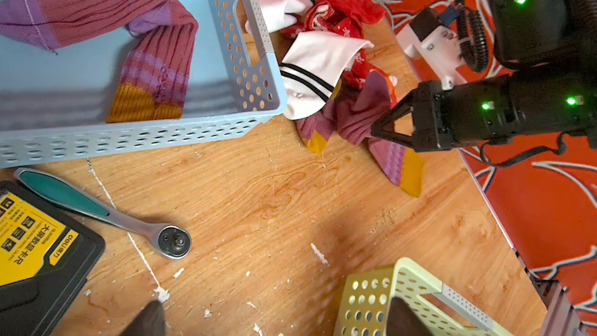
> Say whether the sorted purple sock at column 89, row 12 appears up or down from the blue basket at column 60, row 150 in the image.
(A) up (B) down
(A) up
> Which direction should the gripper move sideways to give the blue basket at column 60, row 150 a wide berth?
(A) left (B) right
(B) right
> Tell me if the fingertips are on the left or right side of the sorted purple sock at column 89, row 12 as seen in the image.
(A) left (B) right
(B) right
